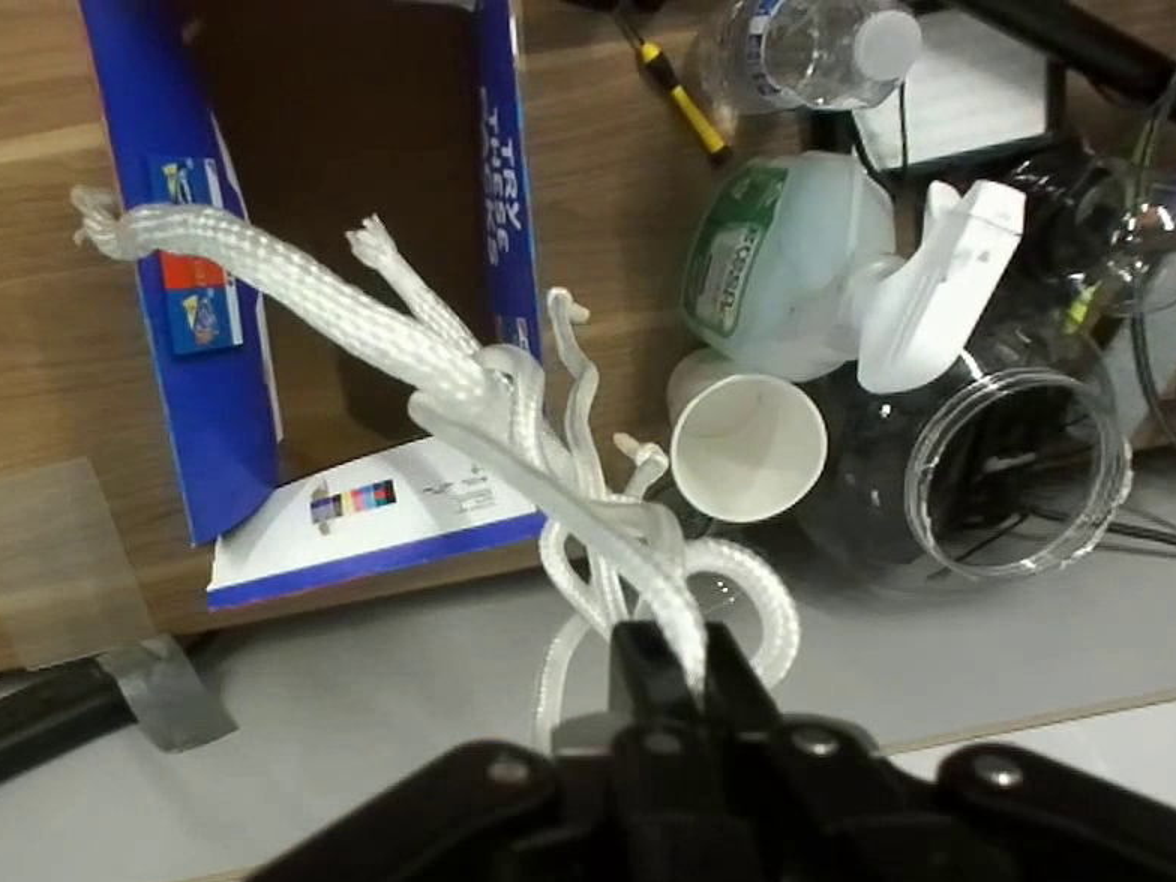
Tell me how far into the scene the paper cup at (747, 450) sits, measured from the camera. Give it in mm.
approx. 648 mm
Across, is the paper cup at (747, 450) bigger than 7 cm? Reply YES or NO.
YES
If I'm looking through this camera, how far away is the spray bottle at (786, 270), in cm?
approx. 56.4 cm
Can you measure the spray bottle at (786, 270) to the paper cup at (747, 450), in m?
approx. 0.120 m
